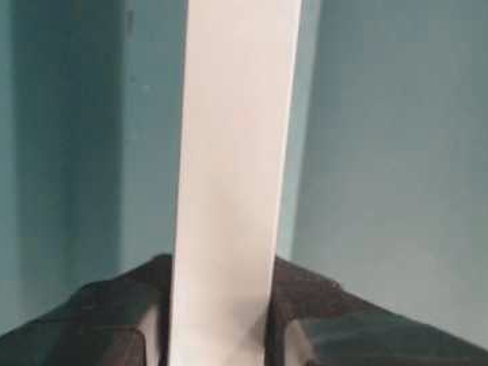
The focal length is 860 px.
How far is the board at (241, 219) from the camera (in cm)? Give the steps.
Actual size ≈ 1.5 cm
Edges: (176, 216), (278, 221)
Size in the image = √((278 - 176)² + (221 - 216)²) = 102 px
Distance from the camera = focal length · actual size / size in the image = 860 · 1.5 / 102 = 12.6 cm
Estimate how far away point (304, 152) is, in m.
0.25
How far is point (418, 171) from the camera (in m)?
0.24
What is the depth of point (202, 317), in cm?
13.3
